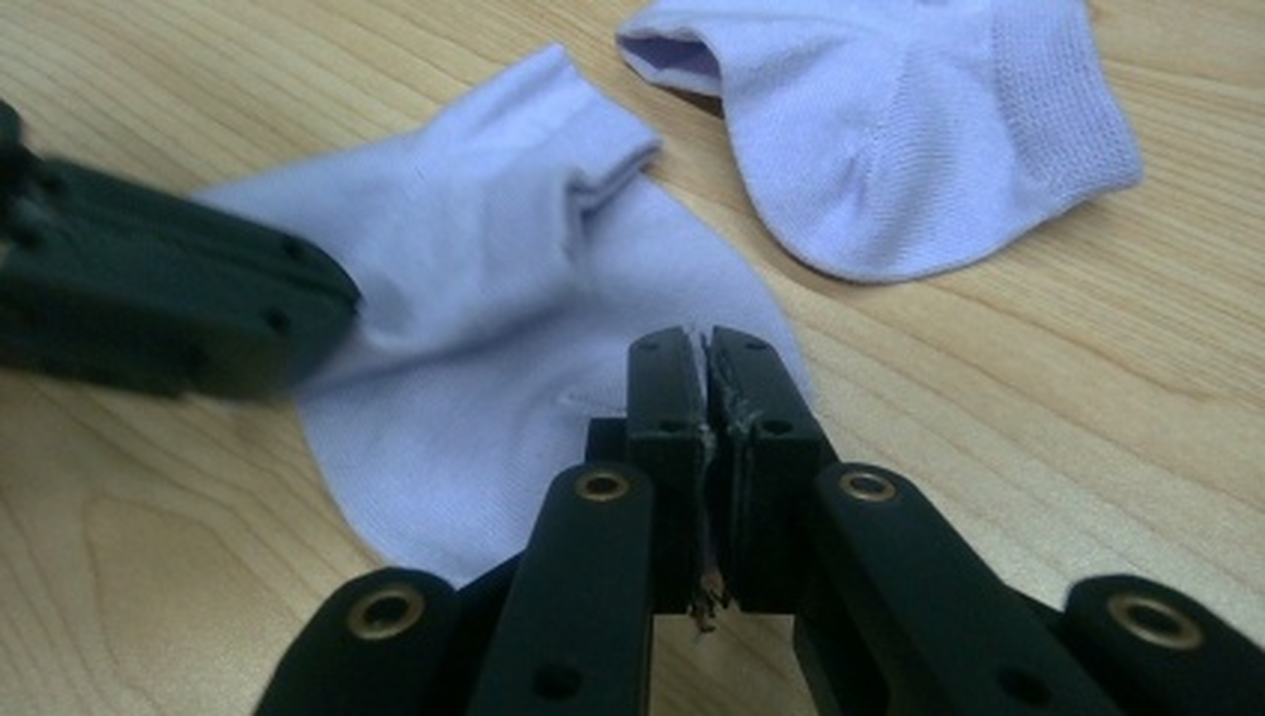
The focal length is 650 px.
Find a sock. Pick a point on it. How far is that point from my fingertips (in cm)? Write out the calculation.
Where the fingertips would meet: pixel (682, 395), depth ≈ 11.2 cm
Sock: pixel (523, 258), depth ≈ 10.1 cm
Ahead = object depth − fingertip depth = 10.1 − 11.2 = -1.1 cm
Right of the fingertips ≈ -2.6 cm
Down from the fingertips ≈ -2.2 cm
Distance = √(ahead² + right² + down²) = √((-1.1)² + (-2.6)² + (-2.2)²) = 3.6 cm
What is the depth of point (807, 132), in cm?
12.5
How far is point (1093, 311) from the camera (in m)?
0.121
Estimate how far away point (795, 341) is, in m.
0.119
